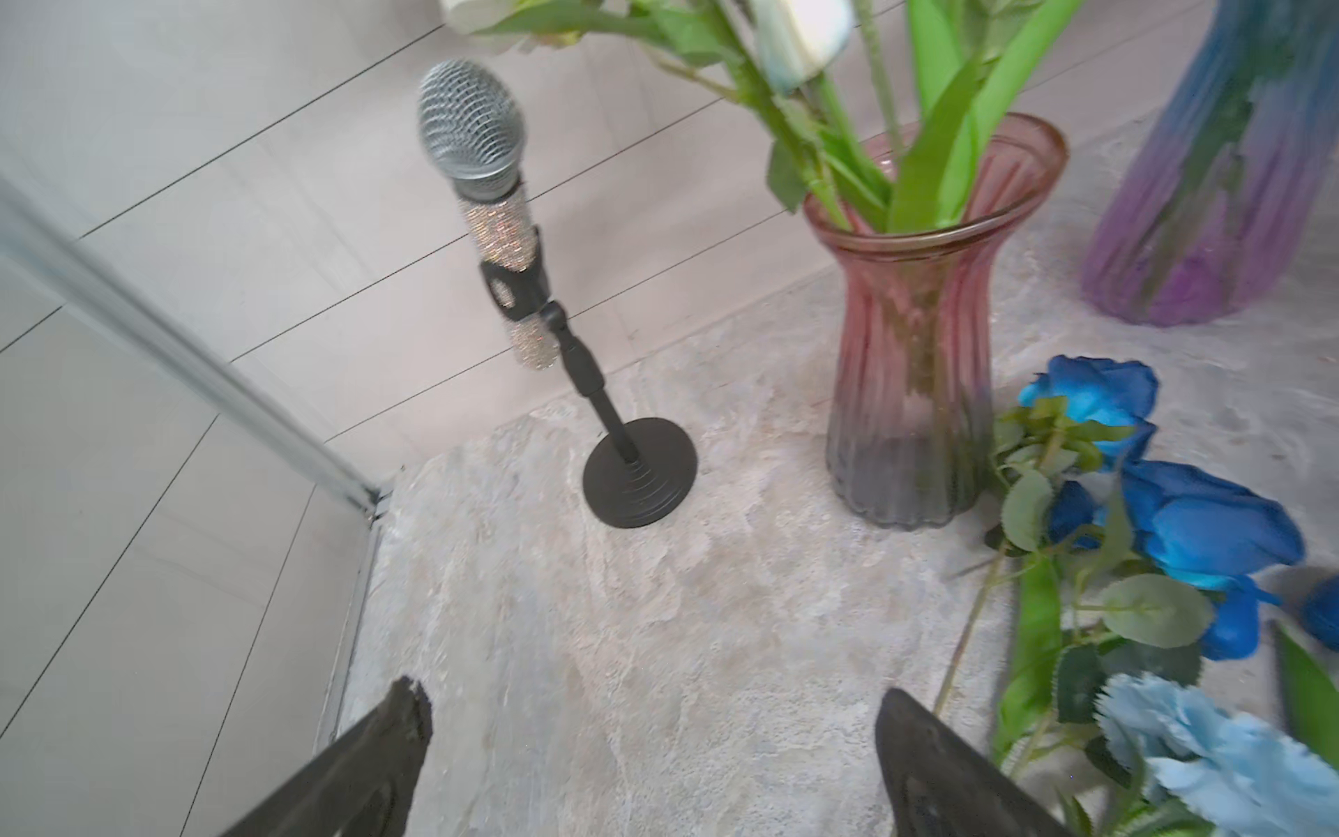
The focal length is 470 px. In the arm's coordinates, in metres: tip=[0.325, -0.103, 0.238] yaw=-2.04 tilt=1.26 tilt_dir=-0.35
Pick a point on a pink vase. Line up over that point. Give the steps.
Pink vase: pixel (913, 341)
Spot straight below the gripper: (799, 834)
Gap right in the picture ≈ 0.111 m
Gap up in the picture ≈ 0.167 m
Picture right, in the arm's axes = (cos(yaw), sin(yaw)) = (cos(-2.04), sin(-2.04)) = (-0.452, -0.892)
Picture up, in the arm's axes = (-sin(yaw), cos(yaw)) = (0.892, -0.452)
Move = gap right × picture right + gap up × picture up = 0.111 × (-0.452, -0.892) + 0.167 × (0.892, -0.452) = (0.099, -0.174) m
Goal = tip + move = (0.325, -0.103) + (0.099, -0.174) = (0.424, -0.277) m
Distance to move = √(0.099² + (-0.174)²) = 0.200 m
Lined up already (within 0.02 m)? 0.200 ≥ 0.02, so no
